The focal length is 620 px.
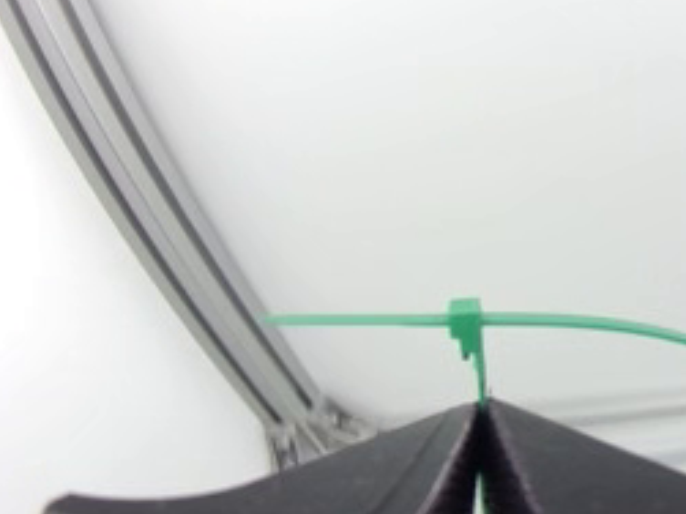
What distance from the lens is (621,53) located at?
0.267 m

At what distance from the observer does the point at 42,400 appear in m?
0.327

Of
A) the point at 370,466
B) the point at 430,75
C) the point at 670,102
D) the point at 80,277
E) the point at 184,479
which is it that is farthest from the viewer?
the point at 184,479

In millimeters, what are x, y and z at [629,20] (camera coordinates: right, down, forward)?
(132, -114, 256)

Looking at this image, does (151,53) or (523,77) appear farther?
(151,53)

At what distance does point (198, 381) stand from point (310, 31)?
258mm

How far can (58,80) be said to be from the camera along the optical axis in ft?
1.096

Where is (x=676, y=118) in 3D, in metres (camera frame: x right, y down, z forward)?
(0.167, -0.072, 0.277)

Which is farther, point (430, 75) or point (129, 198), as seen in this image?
point (129, 198)

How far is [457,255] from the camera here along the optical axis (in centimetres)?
38.4

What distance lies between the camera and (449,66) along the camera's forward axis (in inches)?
12.02

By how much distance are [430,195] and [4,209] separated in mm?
254

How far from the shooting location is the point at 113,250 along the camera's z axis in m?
0.393

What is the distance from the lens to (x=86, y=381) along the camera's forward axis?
14.06 inches

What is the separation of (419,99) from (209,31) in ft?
0.428

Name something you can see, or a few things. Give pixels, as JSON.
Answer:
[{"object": "tie", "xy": [463, 323]}]

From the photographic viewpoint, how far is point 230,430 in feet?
1.508

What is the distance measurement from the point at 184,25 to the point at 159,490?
293mm
